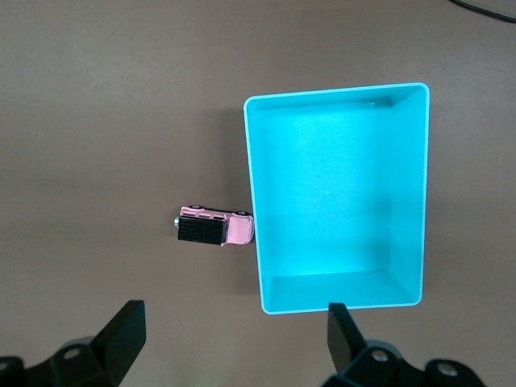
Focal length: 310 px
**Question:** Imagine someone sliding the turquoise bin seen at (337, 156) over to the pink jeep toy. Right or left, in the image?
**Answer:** left

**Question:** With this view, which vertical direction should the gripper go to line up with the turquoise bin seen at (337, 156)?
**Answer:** up

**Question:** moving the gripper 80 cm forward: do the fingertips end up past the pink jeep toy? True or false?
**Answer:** True.

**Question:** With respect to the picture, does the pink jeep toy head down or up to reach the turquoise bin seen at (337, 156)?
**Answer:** up

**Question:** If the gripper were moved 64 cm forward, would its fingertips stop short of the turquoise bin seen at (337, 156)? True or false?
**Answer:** False.

